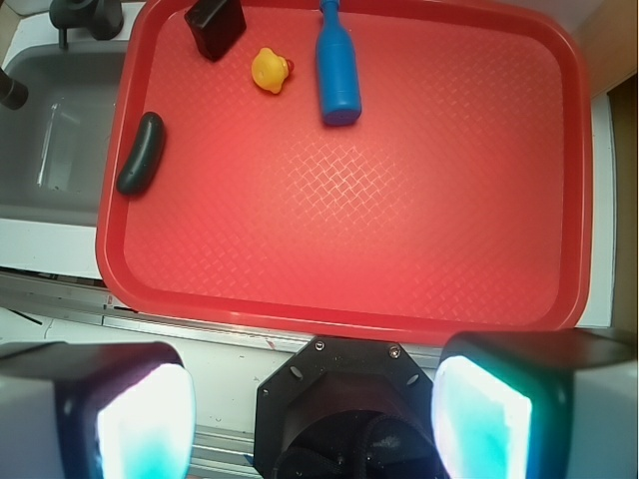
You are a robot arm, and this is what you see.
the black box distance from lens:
26 cm
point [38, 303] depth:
29 cm
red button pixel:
Not in frame
